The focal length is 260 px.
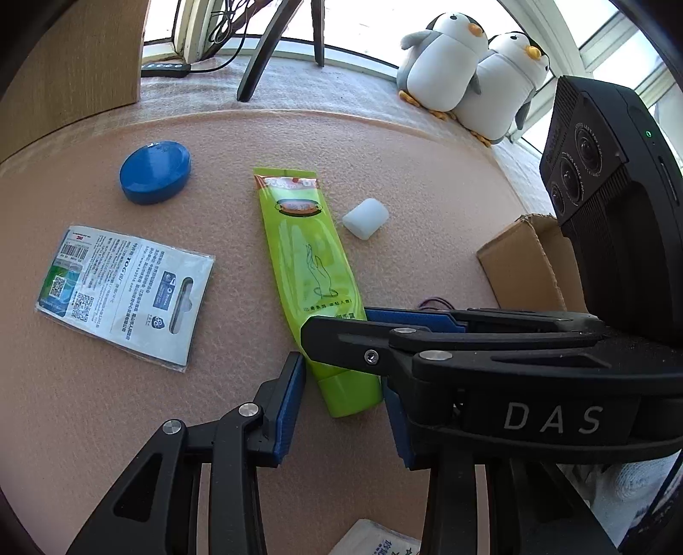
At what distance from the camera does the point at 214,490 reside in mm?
42

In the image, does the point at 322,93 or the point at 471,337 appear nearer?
the point at 471,337

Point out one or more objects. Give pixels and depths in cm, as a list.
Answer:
- cardboard box (527, 265): 17.8 cm

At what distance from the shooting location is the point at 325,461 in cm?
11.1

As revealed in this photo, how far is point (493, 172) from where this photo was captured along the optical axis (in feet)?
1.195

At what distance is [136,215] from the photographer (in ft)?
0.379

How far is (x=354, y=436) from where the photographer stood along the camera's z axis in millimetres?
122

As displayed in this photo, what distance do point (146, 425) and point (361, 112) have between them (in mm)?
340

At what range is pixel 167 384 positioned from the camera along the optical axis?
96 mm

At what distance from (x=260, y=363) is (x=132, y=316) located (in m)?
0.068

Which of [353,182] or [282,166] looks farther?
[353,182]

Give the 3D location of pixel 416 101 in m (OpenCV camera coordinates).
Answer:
(0.123, -0.320, 0.348)

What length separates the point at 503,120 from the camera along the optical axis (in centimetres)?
37.2

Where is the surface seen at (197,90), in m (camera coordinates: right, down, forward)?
(-0.146, -0.200, 0.174)

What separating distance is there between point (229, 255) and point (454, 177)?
0.888 feet

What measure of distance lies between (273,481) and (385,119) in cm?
36.0

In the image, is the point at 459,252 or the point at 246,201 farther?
the point at 459,252

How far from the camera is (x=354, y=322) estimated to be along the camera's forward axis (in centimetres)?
9.5
